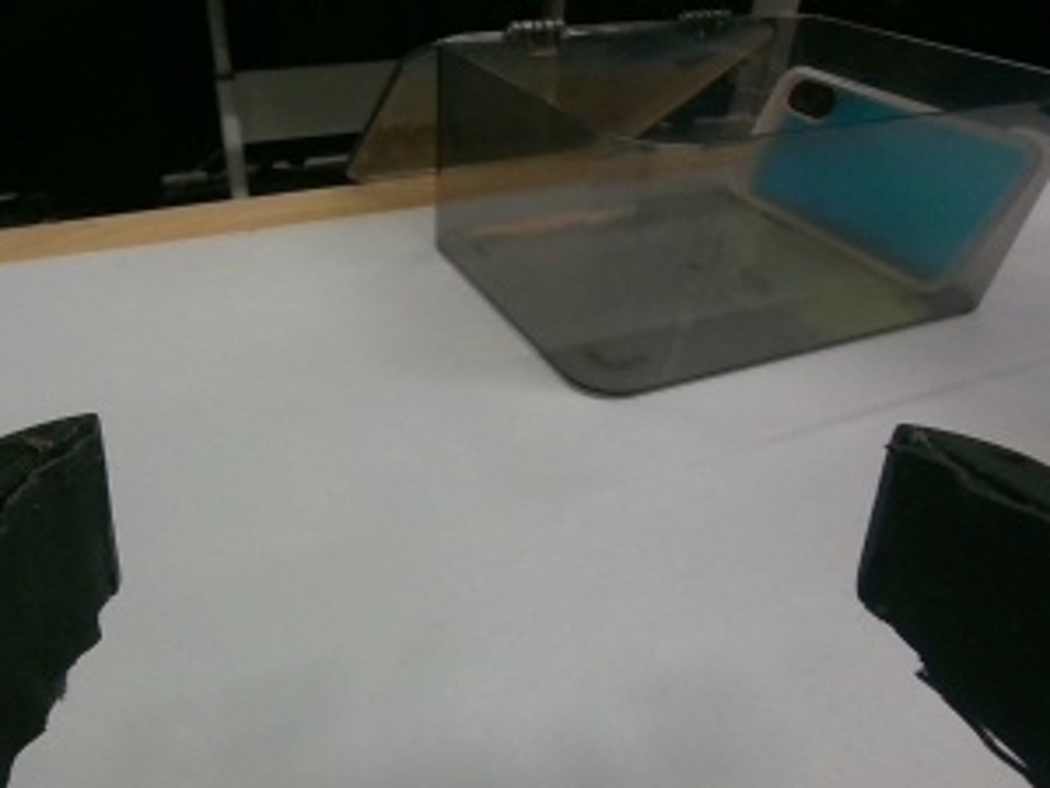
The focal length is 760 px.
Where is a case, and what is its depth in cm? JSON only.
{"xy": [740, 187], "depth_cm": 25.5}
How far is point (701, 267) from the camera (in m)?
0.271
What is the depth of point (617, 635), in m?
0.209
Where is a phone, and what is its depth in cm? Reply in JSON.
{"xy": [883, 173], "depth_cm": 27.8}
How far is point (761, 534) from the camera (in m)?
0.240
